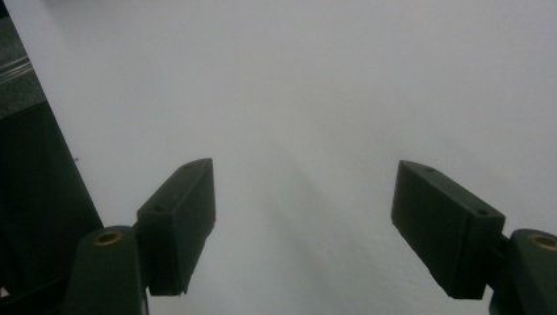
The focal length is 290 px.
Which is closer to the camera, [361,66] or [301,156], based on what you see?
[301,156]

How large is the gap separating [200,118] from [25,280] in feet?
0.601

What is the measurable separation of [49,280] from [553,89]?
0.412 m

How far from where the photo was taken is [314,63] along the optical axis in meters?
0.235

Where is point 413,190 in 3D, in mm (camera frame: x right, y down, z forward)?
(43, 11, 90)

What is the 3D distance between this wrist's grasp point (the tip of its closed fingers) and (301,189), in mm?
77

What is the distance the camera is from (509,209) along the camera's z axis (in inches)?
7.02

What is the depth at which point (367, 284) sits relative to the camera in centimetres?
16.2

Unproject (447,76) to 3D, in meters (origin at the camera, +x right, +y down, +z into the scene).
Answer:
(0.135, -0.064, 0.226)

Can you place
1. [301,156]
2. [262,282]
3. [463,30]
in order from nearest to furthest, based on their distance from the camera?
[262,282], [301,156], [463,30]

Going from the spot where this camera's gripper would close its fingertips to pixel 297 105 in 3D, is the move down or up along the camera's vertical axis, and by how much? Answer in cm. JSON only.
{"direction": "up", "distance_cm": 4.6}

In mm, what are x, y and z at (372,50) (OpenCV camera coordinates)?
(79, -90, 240)

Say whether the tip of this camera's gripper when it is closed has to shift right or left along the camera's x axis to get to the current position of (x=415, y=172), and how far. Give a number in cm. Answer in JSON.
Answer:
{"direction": "right", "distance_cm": 3.4}

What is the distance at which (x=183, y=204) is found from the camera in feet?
0.241

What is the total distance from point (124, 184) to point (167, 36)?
141 mm

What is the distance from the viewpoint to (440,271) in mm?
78

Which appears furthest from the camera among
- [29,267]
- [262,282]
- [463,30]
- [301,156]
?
[463,30]

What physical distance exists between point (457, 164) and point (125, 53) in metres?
0.277

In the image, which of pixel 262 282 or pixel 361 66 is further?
pixel 361 66

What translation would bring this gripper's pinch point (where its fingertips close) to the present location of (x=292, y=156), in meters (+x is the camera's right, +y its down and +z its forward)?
(0.001, -0.007, 0.086)

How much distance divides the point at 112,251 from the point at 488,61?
0.286 m

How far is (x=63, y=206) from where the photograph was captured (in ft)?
0.808

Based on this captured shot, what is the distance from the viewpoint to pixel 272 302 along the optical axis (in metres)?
0.160

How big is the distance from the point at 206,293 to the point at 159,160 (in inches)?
3.72

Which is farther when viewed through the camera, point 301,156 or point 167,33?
point 167,33

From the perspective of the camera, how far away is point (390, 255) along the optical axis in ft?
0.553

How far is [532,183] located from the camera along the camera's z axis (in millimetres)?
186
